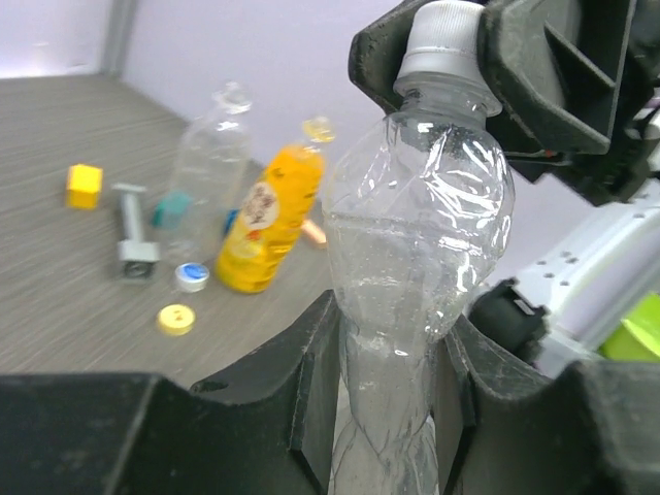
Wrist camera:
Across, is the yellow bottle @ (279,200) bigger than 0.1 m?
No.

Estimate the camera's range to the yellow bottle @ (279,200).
Approx. 45.1 cm.

